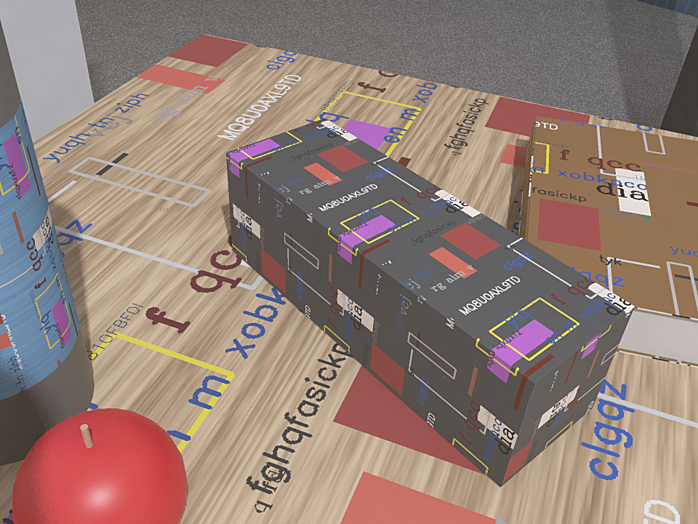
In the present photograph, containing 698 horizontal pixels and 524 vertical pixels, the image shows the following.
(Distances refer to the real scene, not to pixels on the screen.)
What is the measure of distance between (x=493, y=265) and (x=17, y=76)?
0.58 meters

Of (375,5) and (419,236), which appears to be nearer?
(419,236)

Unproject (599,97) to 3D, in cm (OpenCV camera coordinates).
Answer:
(95.2, -62.6, 265.3)

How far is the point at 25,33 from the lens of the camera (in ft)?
2.29

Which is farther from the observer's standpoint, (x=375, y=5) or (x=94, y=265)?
(x=375, y=5)

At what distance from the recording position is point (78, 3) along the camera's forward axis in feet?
10.29

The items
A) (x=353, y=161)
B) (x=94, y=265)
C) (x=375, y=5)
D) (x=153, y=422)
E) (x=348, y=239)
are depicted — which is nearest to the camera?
(x=153, y=422)

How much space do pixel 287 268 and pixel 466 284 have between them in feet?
0.37

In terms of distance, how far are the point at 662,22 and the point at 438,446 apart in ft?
11.71

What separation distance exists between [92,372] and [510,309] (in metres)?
0.21

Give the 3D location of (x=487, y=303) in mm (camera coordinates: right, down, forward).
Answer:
(59, 18, 299)

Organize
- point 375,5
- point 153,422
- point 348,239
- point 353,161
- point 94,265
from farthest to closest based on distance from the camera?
point 375,5 > point 94,265 > point 353,161 > point 348,239 > point 153,422

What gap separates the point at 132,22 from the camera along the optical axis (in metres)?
2.99

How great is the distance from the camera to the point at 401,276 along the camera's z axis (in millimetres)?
310

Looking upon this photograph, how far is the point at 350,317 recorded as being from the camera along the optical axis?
0.35 m

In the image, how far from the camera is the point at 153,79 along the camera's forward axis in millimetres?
611

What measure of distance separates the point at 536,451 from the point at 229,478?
0.455ft

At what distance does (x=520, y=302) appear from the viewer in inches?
11.83

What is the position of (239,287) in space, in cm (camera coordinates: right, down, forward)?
(-6.3, 1.5, 40.4)

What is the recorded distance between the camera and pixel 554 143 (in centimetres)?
49.1

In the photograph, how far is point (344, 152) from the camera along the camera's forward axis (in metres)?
0.39

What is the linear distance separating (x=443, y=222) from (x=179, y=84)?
13.94 inches
